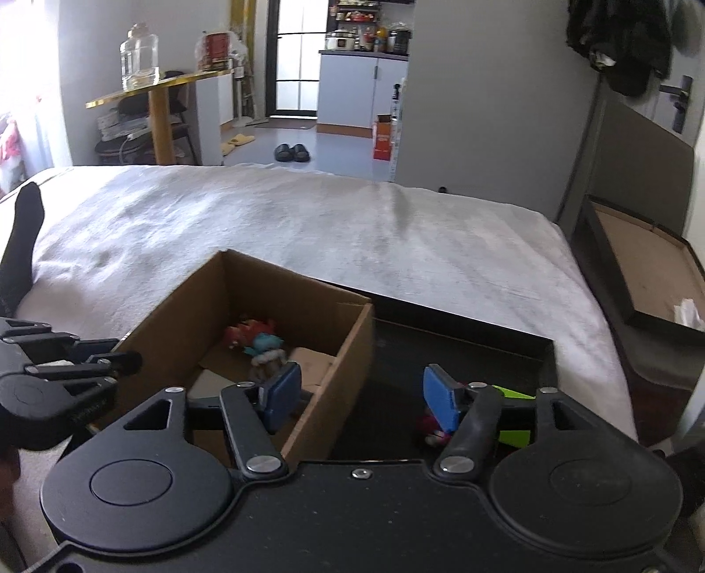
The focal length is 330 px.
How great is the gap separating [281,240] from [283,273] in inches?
9.92

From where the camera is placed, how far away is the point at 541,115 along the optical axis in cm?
122.2

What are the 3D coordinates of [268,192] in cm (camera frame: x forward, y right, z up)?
(63.3, -18.9, 19.9)

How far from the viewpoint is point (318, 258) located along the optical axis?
47.1cm

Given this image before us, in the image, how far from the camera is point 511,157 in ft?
4.574

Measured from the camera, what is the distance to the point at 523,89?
1.167 meters

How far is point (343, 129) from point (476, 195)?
1.528m

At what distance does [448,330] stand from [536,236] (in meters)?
0.350

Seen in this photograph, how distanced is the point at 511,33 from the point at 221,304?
5.127 ft

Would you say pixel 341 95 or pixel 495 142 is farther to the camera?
pixel 341 95

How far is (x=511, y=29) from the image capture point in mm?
987

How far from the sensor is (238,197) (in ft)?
2.012

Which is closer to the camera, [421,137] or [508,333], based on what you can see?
[508,333]

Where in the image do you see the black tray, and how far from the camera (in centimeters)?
(463, 335), 35.0 centimeters

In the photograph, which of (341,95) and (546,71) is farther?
(341,95)

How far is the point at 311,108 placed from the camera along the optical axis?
290.8 cm

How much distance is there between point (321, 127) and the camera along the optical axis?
2594 millimetres

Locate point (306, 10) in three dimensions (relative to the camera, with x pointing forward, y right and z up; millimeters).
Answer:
(2252, -527, 2666)
